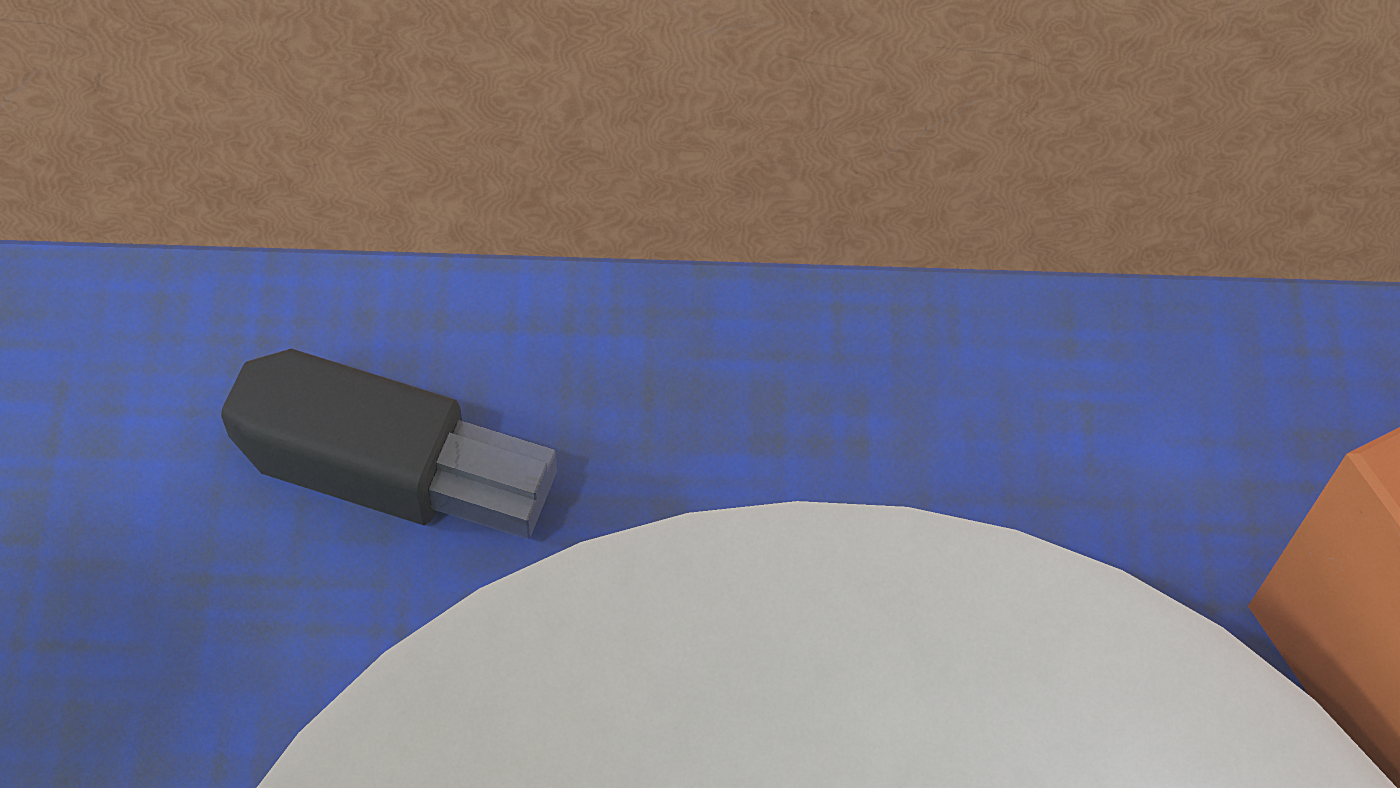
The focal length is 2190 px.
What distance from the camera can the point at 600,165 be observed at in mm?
888

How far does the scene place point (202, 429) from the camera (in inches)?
12.67

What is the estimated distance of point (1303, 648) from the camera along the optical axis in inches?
11.88

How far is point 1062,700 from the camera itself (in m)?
0.29

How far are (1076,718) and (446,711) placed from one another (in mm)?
83

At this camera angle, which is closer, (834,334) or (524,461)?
(524,461)

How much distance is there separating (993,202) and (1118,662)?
631 mm

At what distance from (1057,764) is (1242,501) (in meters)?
0.06

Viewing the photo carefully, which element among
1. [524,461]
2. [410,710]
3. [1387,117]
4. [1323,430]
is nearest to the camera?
[410,710]

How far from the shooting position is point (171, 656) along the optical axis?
30.5cm

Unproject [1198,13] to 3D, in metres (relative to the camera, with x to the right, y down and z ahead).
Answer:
(0.181, -0.138, 0.794)

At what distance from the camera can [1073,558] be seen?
0.29m

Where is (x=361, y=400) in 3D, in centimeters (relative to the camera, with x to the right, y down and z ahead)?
(-4.8, 0.1, 30.8)

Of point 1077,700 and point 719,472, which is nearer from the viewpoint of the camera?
point 1077,700

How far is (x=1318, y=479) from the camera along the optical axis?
1.061 feet

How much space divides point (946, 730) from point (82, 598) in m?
0.12

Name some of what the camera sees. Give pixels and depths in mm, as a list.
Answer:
- plug (383,444): 305 mm

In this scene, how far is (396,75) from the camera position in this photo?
83.6 cm
